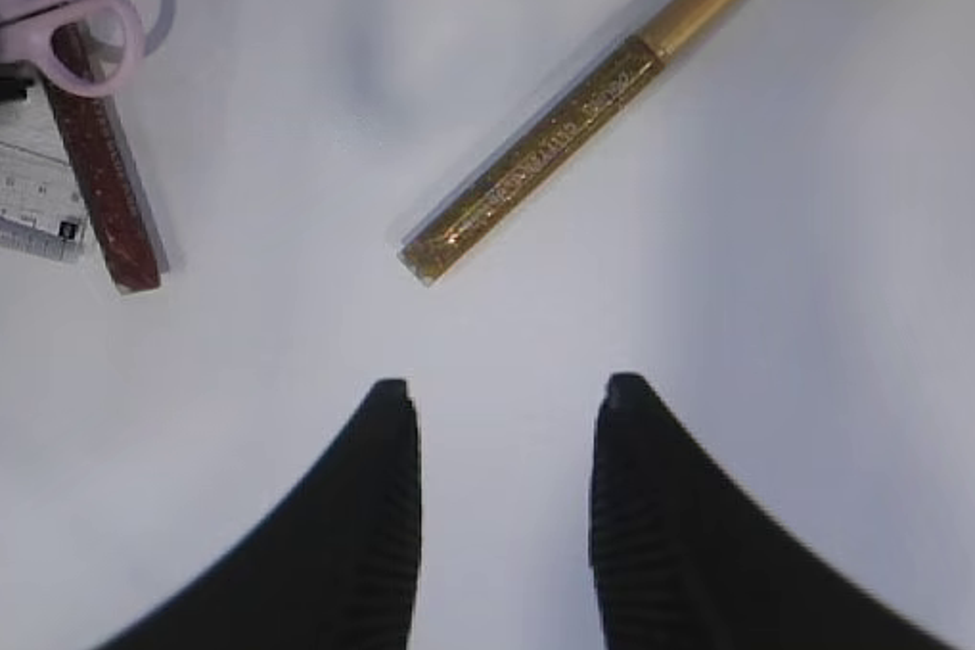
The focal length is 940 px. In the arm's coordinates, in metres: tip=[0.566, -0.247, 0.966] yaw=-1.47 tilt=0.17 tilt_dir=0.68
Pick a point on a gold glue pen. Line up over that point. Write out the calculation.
Gold glue pen: at (573, 129)
Where the gripper would land: (540, 138)
Error right in the picture: about 0.010 m
Error up in the picture: about 0.003 m
Picture right, in the arm's axes = (cos(yaw), sin(yaw)) = (cos(-1.47), sin(-1.47)) = (0.101, -0.995)
Picture up, in the arm's axes = (-sin(yaw), cos(yaw)) = (0.995, 0.101)
Move = error right * picture right + error up * picture up = 0.010 * (0.101, -0.995) + 0.003 * (0.995, 0.101) = (0.004, -0.010) m
New position = tip + move = (0.566, -0.247) + (0.004, -0.010) = (0.570, -0.257) m
Length of the move = sqrt(0.004^2 + (-0.010)^2) = 0.011 m
Lined up already (within 0.02 m)? 0.011 < 0.02, so yes
